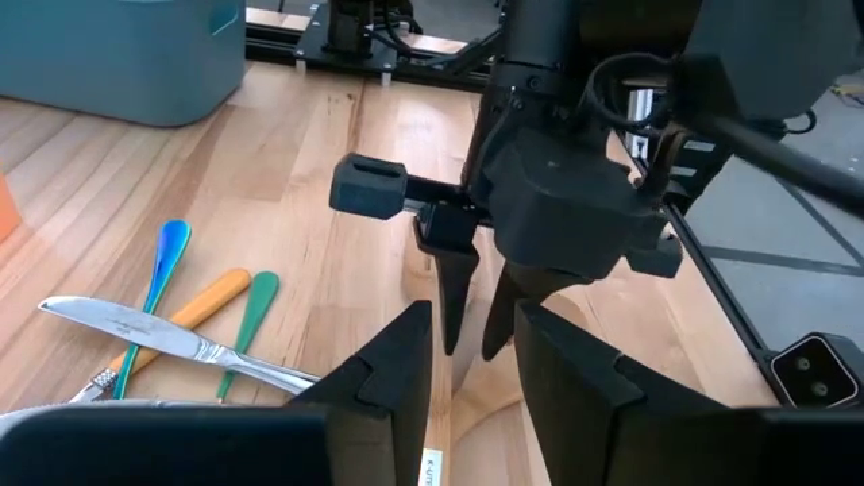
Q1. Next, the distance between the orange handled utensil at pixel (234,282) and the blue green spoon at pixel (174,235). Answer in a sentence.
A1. The 3D distance between the orange handled utensil at pixel (234,282) and the blue green spoon at pixel (174,235) comes to 5.3 centimetres.

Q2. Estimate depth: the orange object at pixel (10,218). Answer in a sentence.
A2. The picture puts the orange object at pixel (10,218) at a depth of 30.0 centimetres.

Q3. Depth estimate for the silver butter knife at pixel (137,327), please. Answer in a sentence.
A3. The silver butter knife at pixel (137,327) has a depth from the camera of 25.1 centimetres.

